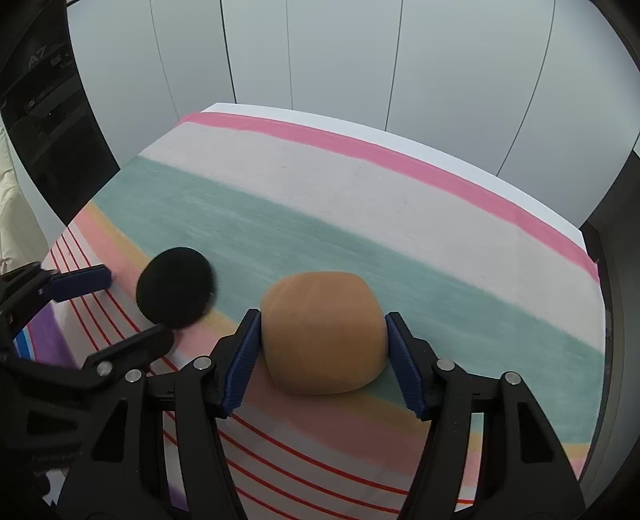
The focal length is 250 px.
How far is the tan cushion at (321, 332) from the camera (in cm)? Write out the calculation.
True size ≈ 5.7 cm
Opposite edges: (262, 336), (386, 329)
Size in pixels = sqrt((386 - 262)^2 + (336 - 329)^2) = 124 px
Distance from the camera = focal length * true size / size in pixels = 250 * 5.7 / 124 = 11.5 cm
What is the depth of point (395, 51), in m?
0.596
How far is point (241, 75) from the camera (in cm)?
101.5
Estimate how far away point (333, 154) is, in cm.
21.1
